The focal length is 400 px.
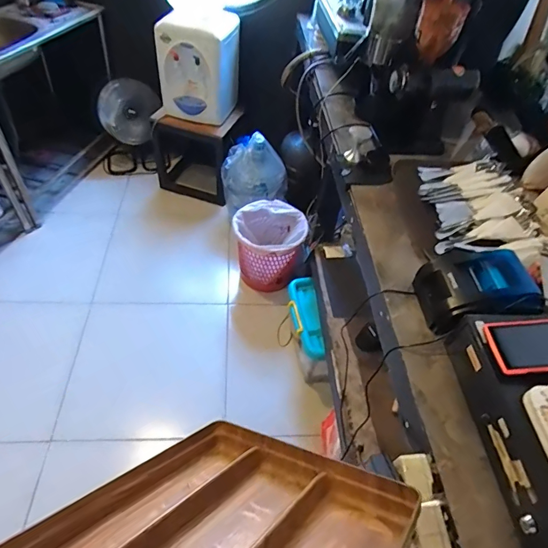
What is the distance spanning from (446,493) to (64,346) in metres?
1.695

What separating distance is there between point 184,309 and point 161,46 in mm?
1168

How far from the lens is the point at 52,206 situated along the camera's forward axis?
226.5 centimetres

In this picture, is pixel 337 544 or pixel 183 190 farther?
pixel 183 190

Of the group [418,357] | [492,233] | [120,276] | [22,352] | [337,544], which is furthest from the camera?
[120,276]

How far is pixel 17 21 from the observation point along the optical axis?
6.329 feet

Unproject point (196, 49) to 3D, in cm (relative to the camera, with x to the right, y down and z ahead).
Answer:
(-33.5, -97.3, 175.3)

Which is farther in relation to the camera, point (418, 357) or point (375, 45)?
point (375, 45)

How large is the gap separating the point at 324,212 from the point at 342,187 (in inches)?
15.62

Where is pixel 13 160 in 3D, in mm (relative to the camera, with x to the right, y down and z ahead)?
(-1398, -608, 2171)

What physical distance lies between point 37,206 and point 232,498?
7.308 feet

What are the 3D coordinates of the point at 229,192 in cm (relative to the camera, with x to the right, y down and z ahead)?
(-25.3, -45.9, 228.8)

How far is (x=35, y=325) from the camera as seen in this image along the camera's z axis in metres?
1.860

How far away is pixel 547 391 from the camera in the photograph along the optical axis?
54.0cm

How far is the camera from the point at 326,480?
535mm

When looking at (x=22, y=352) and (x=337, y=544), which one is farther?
(x=22, y=352)

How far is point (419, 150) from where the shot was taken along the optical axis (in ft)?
3.776

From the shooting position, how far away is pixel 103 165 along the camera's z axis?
253.7cm

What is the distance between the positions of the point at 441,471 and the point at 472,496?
0.050m

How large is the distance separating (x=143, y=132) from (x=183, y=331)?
126.1cm

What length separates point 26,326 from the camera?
1.848 metres

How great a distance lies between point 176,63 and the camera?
1825 millimetres

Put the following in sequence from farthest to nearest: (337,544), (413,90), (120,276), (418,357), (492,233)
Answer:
(120,276), (413,90), (492,233), (418,357), (337,544)
